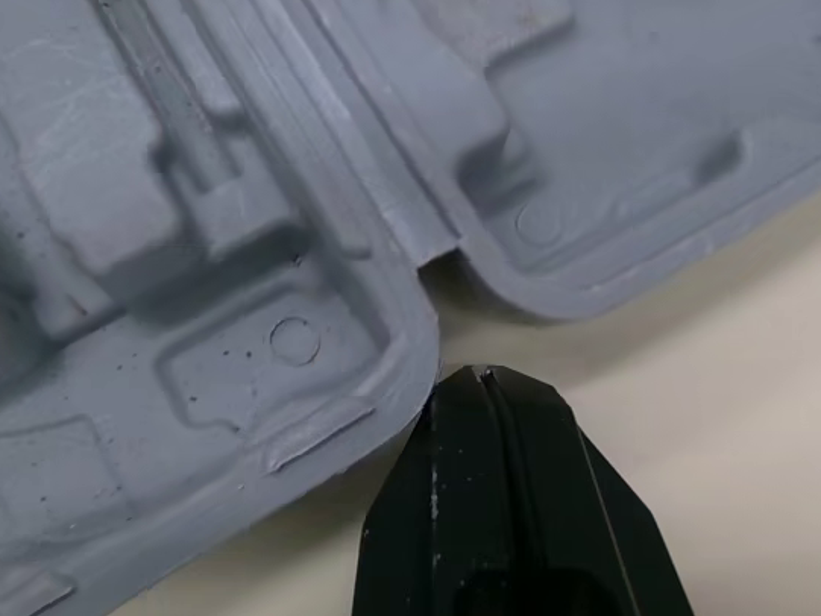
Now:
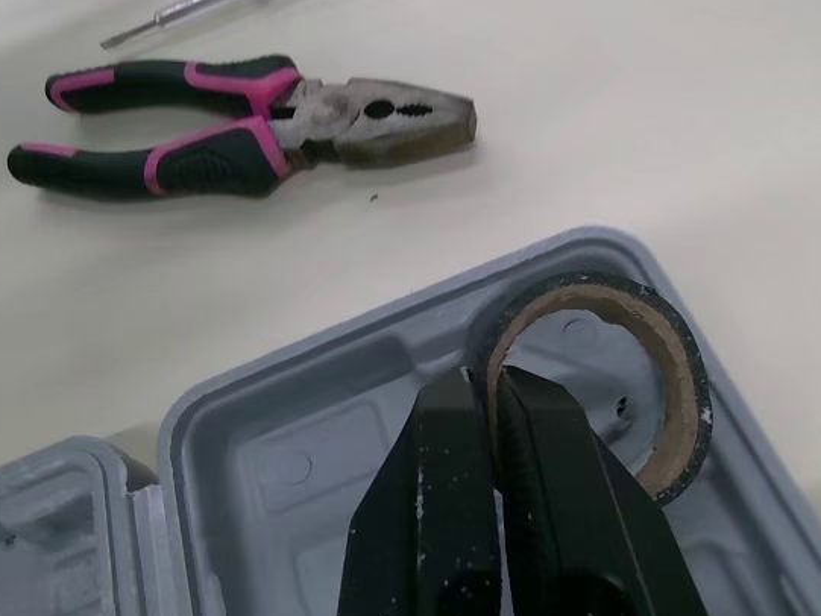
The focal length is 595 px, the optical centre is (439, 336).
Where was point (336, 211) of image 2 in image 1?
out of view
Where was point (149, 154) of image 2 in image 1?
out of view
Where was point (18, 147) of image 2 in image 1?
out of view
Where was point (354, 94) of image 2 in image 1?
out of view
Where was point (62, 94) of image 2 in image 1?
out of view
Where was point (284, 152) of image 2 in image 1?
out of view
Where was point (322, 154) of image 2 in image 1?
out of view
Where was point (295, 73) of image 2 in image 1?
out of view
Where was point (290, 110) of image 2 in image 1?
out of view
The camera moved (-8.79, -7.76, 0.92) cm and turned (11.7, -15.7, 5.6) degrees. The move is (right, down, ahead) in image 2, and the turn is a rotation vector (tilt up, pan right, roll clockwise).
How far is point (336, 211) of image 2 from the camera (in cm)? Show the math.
In image 1: out of view, so can't triangulate
Estimated depth ≈ 17.5 cm
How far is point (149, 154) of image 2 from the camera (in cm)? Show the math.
In image 1: out of view, so can't triangulate
Estimated depth ≈ 17.9 cm
